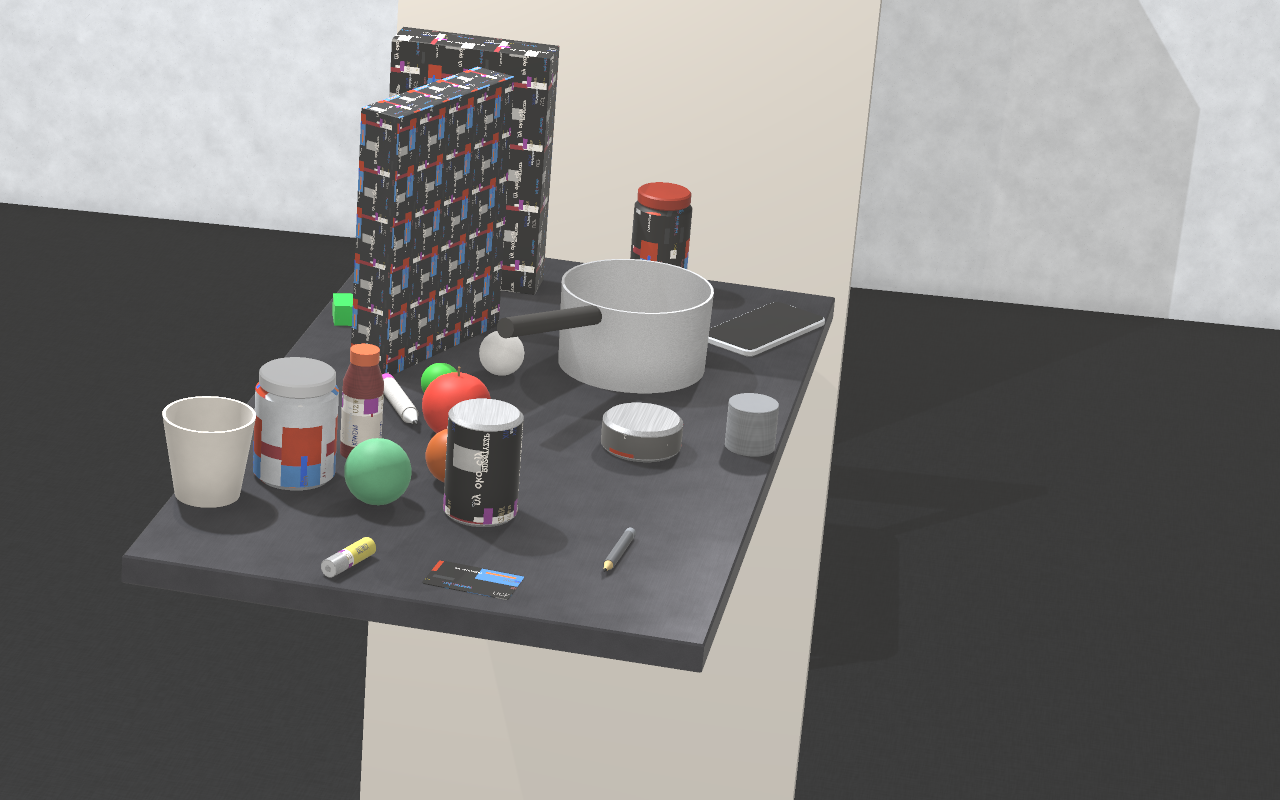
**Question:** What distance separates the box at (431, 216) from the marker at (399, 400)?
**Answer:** Around 0.7 ft, point to point.

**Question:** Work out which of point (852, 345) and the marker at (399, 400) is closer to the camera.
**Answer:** That would be the marker at (399, 400).

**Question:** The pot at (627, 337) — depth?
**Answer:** 11.1 ft from the camera.

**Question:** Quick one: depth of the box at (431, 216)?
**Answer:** I'd say 11.1 ft.

